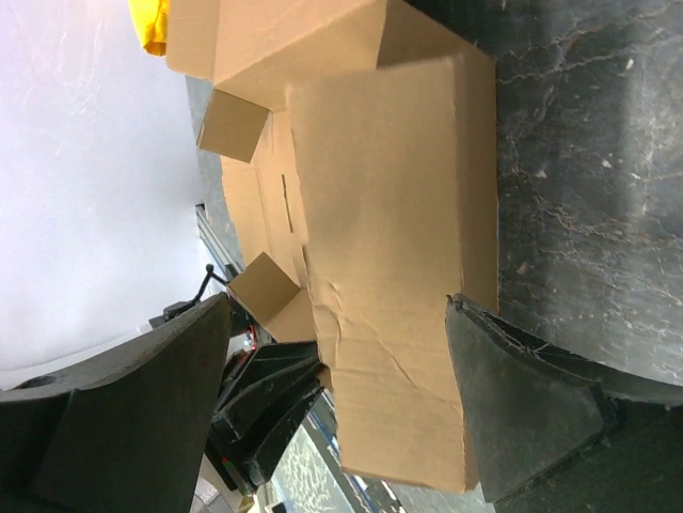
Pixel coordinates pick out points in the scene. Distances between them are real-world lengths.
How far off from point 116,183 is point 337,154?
0.713m

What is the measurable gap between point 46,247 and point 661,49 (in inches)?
34.73

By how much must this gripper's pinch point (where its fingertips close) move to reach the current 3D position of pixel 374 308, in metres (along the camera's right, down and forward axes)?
(0.016, 0.005, 0.033)

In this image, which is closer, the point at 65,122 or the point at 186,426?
the point at 186,426

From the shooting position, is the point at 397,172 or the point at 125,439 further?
the point at 397,172

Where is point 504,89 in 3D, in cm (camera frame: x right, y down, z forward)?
(7.0, -7.2, 17.7)

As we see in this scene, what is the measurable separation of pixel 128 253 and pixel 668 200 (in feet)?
2.878

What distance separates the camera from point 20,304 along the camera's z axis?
0.764m

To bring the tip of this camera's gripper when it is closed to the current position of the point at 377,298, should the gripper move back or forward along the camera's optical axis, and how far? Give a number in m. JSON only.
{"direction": "forward", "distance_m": 0.031}

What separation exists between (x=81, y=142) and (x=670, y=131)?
79.0 cm

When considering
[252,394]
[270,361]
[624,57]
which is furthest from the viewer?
[270,361]

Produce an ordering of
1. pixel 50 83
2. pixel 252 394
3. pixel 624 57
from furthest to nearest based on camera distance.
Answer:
pixel 50 83
pixel 252 394
pixel 624 57

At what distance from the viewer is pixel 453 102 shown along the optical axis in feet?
0.474

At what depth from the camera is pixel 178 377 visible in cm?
10.1

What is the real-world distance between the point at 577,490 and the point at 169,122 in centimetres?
80.5

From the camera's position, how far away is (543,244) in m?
0.181

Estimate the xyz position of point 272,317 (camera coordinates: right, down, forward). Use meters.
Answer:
(-0.070, 0.061, 0.423)

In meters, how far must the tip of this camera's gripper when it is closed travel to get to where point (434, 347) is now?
0.050

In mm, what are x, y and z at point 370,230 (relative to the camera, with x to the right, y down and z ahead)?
(12, -11, 174)

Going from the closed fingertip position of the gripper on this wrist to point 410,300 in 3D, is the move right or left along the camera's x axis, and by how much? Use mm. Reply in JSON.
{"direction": "right", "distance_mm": 30}

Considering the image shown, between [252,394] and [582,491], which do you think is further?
[252,394]

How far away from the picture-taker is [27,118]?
63.7 cm

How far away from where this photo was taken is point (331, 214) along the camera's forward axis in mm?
182

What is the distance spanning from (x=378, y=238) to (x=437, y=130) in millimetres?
48

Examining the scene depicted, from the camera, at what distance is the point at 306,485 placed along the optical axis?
2.113 ft

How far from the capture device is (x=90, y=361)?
0.088 metres

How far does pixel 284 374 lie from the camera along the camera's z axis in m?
0.305
